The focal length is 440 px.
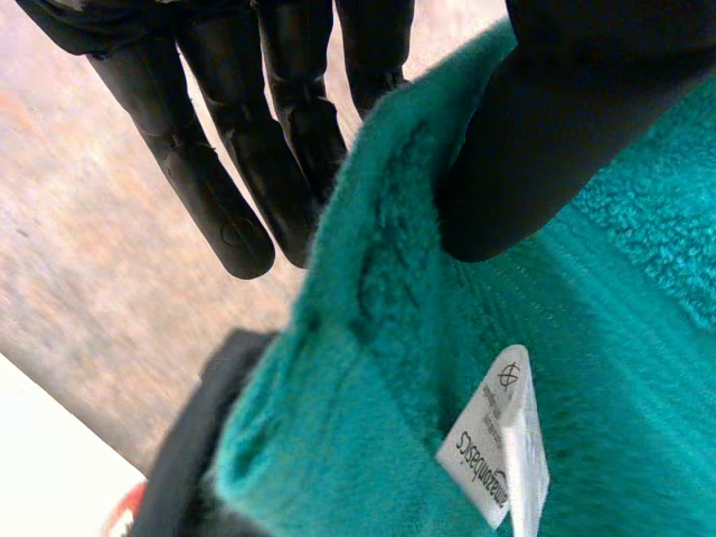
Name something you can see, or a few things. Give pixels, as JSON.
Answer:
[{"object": "care label", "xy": [499, 441]}]

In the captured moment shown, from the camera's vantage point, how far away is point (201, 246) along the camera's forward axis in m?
0.647
